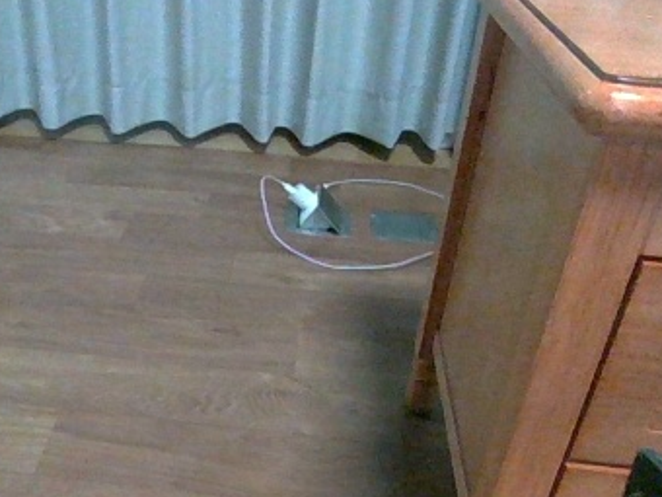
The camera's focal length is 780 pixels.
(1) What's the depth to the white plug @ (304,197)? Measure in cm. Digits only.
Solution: 148.0
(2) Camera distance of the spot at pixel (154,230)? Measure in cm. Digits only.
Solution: 135.2
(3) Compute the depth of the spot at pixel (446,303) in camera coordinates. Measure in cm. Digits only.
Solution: 88.9
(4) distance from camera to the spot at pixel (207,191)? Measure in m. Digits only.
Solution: 1.520
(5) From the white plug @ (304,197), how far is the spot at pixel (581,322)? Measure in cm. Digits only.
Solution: 103.4
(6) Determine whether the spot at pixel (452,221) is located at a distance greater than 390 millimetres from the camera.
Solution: Yep.
